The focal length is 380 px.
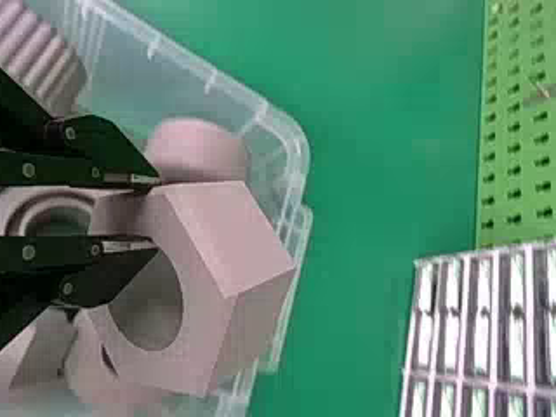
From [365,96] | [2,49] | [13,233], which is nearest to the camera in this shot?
[2,49]

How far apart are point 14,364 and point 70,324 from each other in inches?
2.00

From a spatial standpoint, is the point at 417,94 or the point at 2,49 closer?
the point at 2,49

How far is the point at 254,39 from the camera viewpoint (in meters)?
0.528

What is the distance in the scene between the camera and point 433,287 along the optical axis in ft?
1.727

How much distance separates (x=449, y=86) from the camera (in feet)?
2.459

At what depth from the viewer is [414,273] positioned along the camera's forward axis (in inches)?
22.44

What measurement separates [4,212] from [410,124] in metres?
0.592

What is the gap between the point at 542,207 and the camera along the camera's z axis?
58.2 cm

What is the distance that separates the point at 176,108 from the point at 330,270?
28.1cm

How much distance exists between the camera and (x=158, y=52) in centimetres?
29.1

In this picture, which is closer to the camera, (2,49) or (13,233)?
(2,49)

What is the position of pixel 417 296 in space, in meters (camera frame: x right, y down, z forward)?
(0.207, 0.130, 0.538)

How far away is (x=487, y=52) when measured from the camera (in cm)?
84.7

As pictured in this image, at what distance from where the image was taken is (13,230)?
0.955ft

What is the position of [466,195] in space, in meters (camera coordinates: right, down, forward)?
(0.361, -0.025, 0.689)

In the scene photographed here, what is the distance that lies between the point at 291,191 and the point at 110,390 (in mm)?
209

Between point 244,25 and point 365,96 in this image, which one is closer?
point 244,25

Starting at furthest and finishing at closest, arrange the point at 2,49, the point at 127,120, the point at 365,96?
the point at 365,96, the point at 127,120, the point at 2,49

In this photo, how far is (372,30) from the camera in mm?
664

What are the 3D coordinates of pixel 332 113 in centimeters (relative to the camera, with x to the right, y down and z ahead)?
(8.4, -14.4, 56.7)

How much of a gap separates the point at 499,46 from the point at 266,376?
868 mm

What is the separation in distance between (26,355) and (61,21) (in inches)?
9.10
